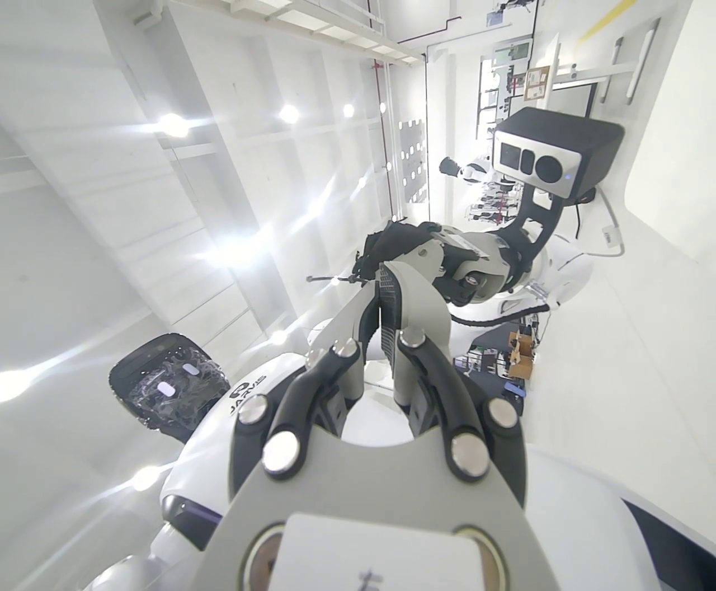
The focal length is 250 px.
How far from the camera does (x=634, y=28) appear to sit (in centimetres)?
200.2

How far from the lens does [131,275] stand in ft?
7.696

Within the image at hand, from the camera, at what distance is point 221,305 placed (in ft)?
10.900

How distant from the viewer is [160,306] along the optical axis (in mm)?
2646

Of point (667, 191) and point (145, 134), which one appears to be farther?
point (145, 134)

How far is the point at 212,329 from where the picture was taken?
10.515ft

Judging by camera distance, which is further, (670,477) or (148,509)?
(148,509)

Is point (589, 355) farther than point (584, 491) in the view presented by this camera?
Yes

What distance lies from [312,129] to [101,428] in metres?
4.894

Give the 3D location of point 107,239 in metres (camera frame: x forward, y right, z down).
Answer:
(2.149, -2.351, -0.322)

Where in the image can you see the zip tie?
(326,278)

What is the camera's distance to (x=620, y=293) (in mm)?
1817

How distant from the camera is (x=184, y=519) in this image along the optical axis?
0.276m

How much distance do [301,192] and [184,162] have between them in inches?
66.15

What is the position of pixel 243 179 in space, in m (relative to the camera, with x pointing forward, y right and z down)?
(3.243, -1.785, -1.270)

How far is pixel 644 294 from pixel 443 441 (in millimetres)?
2206

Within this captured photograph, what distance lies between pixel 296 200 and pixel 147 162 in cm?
208.0

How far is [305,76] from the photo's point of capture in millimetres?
4241
